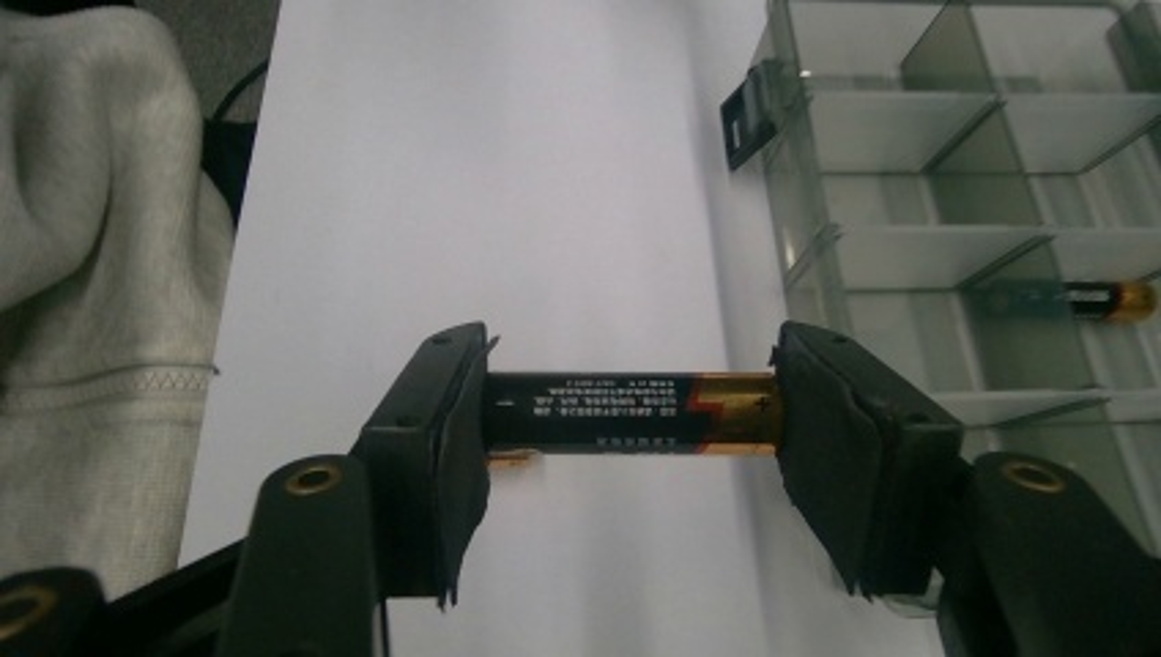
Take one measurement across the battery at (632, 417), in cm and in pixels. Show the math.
True span ≈ 1.2 cm
Opposite edges: (632, 373), (632, 453)
Span in pixels = 453 - 373 = 80 px
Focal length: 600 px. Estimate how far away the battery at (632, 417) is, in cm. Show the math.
Distance from the camera = focal length * true span / span in pixels = 600 * 1.2 / 80 = 9.0 cm
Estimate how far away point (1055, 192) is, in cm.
22.5
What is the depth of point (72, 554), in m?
0.178
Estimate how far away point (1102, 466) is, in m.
0.154
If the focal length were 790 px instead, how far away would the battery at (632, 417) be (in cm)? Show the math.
Distance from the camera = focal length * true span / span in pixels = 790 * 1.2 / 80 = 11.8 cm
